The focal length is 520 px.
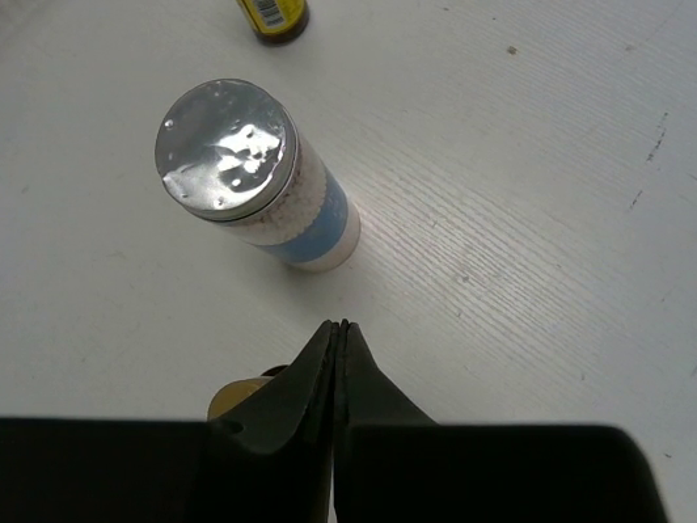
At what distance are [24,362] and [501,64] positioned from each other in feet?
1.321

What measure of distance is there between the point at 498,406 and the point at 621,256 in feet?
0.391

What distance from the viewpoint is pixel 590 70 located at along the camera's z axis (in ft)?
1.088

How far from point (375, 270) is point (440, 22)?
0.588 feet

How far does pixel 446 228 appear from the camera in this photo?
0.334 m

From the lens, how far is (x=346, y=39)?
0.371 meters

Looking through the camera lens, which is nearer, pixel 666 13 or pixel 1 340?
pixel 666 13

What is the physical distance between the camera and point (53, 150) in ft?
1.338

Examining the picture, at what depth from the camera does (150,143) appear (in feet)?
1.281

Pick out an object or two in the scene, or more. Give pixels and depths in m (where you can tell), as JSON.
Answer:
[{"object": "white bottle", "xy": [250, 172], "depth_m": 0.203}, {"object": "cap", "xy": [233, 396]}]

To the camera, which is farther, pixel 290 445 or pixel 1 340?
pixel 1 340

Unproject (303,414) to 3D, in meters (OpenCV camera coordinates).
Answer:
(-0.007, 0.025, 0.082)

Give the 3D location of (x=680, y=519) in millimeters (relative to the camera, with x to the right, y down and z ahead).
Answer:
(188, 146, 278)

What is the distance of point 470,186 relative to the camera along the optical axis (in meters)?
0.335

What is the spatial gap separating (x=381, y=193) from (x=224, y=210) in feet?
0.530

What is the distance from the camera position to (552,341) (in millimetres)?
309

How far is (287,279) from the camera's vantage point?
350 millimetres

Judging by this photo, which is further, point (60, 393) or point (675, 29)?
point (60, 393)
